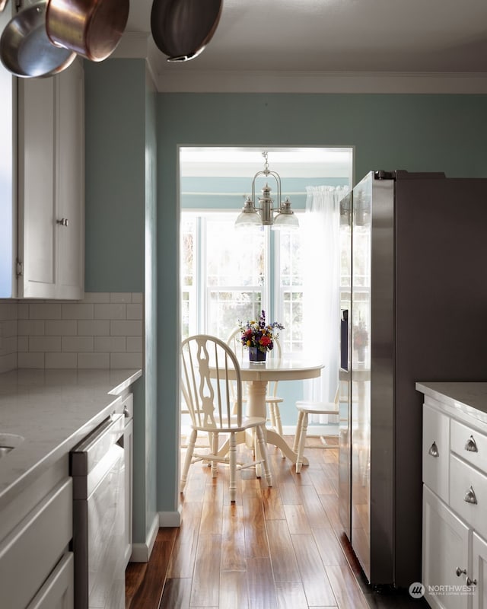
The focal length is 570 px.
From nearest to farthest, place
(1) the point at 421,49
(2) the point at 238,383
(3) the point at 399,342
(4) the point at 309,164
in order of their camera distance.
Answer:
(3) the point at 399,342 → (1) the point at 421,49 → (2) the point at 238,383 → (4) the point at 309,164

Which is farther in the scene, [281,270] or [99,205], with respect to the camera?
[281,270]

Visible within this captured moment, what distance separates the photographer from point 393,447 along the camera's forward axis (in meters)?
2.44

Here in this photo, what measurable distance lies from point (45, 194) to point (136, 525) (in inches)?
63.9

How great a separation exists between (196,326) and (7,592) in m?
4.75

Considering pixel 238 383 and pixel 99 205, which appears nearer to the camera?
pixel 99 205

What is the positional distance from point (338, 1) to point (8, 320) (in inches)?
82.4

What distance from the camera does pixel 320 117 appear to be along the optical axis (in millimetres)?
3270

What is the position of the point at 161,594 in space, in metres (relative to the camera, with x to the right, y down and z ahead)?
(-0.35, 1.25, 2.44)

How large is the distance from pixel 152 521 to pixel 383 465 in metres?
1.31

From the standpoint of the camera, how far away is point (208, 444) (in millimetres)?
5094

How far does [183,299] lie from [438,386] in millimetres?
3795

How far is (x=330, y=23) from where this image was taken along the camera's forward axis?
2.68 metres

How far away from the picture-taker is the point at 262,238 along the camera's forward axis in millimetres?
5781

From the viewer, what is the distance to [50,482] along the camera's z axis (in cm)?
137

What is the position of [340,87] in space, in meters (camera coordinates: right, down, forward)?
(0.56, -1.25, 3.27)

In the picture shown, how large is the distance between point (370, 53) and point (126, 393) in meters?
2.15

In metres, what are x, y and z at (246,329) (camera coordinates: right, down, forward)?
(0.03, 0.20, 4.55)

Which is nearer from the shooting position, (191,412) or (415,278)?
(415,278)

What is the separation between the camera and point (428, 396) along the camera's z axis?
232 cm

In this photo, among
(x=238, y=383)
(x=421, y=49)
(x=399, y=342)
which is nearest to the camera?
(x=399, y=342)

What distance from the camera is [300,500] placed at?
3684 mm

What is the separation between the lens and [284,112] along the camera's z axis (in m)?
3.27
